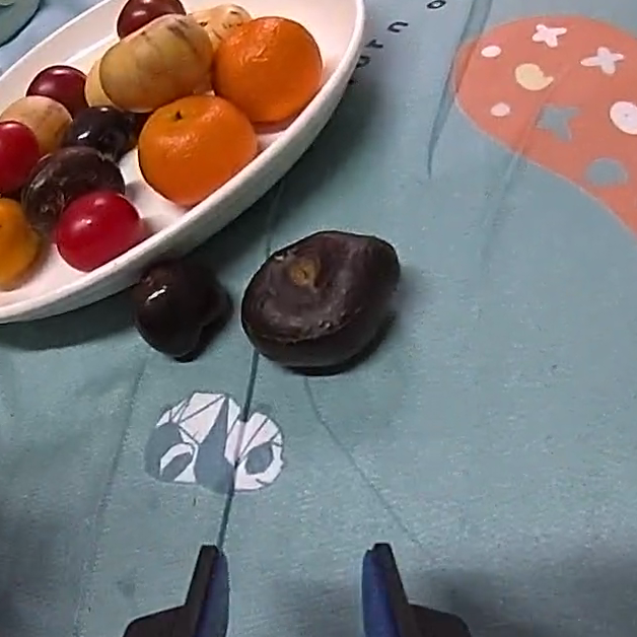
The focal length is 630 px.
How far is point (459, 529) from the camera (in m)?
0.153
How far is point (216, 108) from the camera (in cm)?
20.8
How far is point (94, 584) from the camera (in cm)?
18.0
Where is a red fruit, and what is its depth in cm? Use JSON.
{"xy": [4, 153], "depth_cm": 23.2}
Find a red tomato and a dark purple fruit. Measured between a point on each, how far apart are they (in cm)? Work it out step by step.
Red tomato: pixel (100, 222), depth ≈ 21.2 cm
Dark purple fruit: pixel (314, 304), depth ≈ 17.5 cm
Difference across the image ≈ 8.5 cm
Depth difference = 21.2 − 17.5 = 3.7 cm
Total distance = √(difference across the image² + depth difference²) = √(8.5² + 3.7²) = 9.3 cm
